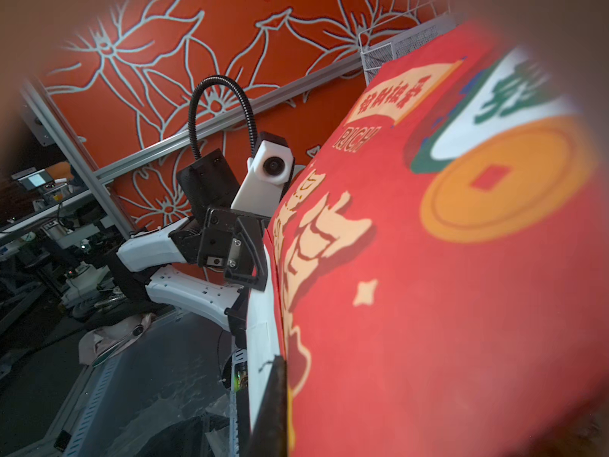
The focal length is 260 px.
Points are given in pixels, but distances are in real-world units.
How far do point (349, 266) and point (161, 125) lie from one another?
0.684 meters

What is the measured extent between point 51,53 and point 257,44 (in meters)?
0.440

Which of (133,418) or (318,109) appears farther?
(318,109)

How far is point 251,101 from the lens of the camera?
2.019 feet

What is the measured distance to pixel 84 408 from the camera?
58.1cm

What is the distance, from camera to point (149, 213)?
2.216 ft

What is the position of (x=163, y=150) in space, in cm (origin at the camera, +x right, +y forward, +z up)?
(-35.1, 61.2, 18.1)

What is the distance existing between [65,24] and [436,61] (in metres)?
0.742

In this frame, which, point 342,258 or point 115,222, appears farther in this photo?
point 115,222

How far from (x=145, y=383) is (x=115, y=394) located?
0.254 feet

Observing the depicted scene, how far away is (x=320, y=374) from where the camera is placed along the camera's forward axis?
7.4 centimetres

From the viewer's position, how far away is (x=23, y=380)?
2101 millimetres

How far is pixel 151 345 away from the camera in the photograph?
691 mm

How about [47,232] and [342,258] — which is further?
[47,232]

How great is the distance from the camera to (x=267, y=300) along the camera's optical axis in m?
0.216

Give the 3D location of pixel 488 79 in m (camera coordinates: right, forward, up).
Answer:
(0.057, 0.082, 0.043)

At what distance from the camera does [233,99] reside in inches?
24.61

